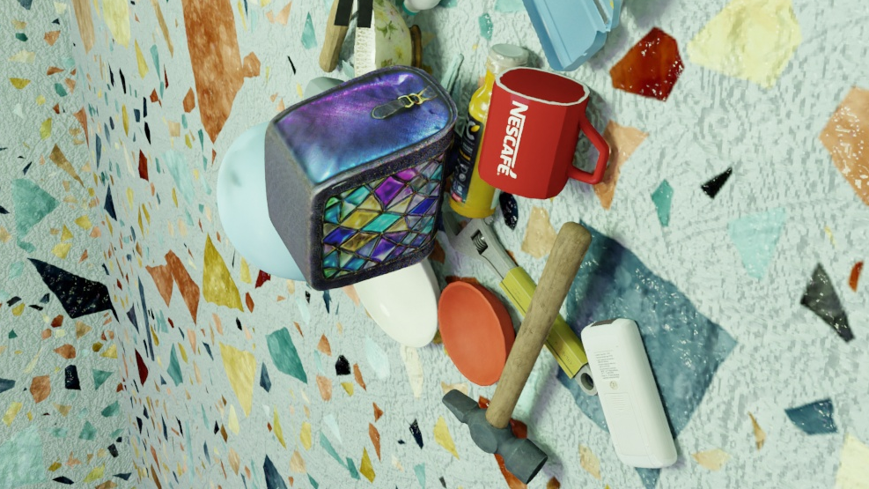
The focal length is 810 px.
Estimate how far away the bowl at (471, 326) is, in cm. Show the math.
Edge pixels: (458, 280), (494, 384)
Physical size across the view: about 12.6 cm
Size in pixels = sqrt((494 - 458)^2 + (384 - 280)^2) = 110 px
Depth = focal length * physical size / size in pixels = 810 * 12.6 / 110 = 92.8 cm
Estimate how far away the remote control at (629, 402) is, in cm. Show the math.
Edge pixels: (605, 320), (651, 468)
Physical size across the view: about 14.5 cm
Size in pixels = sqrt((651 - 605)^2 + (468 - 320)^2) = 155 px
Depth = focal length * physical size / size in pixels = 810 * 14.5 / 155 = 75.8 cm
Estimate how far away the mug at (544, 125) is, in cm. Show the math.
Edge pixels: (542, 70), (542, 199)
Physical size across the view: about 12.0 cm
Size in pixels = 199 - 70 = 129 px
Depth = focal length * physical size / size in pixels = 810 * 12.0 / 129 = 75.3 cm
